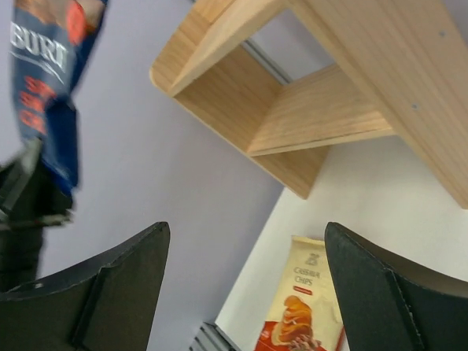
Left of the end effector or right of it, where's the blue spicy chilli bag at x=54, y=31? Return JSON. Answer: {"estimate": "left"}
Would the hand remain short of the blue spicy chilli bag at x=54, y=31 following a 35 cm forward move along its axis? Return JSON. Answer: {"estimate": false}
